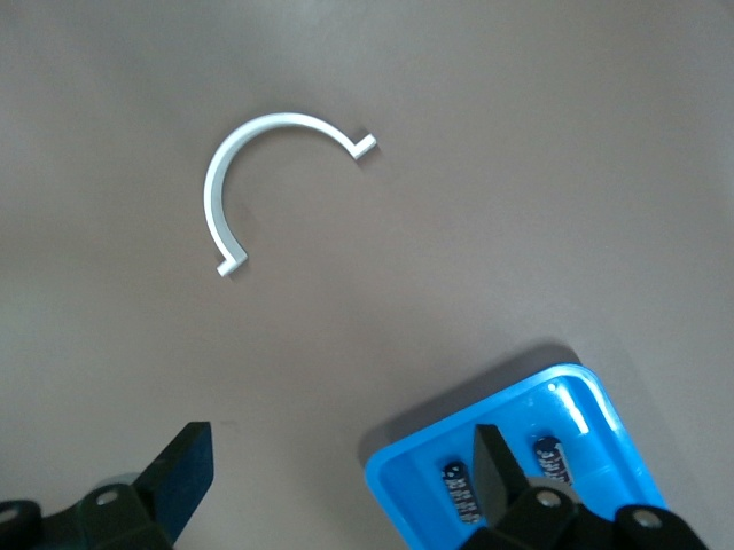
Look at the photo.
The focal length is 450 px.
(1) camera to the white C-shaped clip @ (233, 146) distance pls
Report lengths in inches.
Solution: Roughly 16.4 in
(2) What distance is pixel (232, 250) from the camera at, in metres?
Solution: Roughly 0.444 m
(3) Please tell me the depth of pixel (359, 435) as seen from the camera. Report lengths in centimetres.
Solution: Roughly 50.1 cm
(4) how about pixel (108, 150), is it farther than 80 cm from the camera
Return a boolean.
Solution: False
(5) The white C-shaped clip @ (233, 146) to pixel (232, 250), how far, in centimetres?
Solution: Roughly 10.1 cm
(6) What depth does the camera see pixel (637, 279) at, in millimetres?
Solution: Roughly 439 mm
